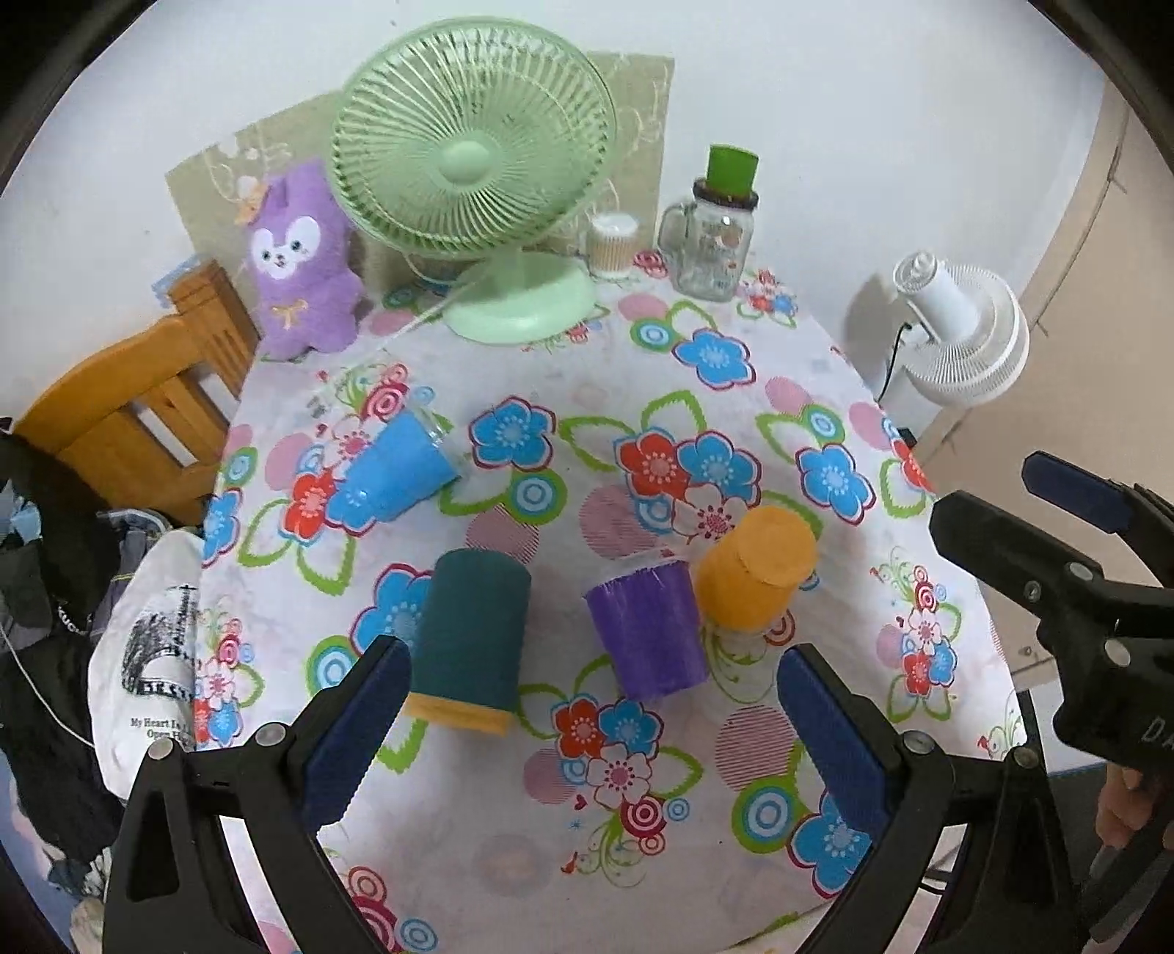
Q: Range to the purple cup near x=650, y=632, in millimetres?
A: 241 millimetres
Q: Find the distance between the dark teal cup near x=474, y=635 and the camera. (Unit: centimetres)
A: 24.5 centimetres
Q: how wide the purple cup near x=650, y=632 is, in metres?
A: 0.057 metres
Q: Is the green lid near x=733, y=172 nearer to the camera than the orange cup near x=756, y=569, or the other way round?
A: The orange cup
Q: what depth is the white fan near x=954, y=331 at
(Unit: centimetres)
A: 52.2 centimetres
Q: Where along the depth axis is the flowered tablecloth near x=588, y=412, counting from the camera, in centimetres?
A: 39.1 centimetres
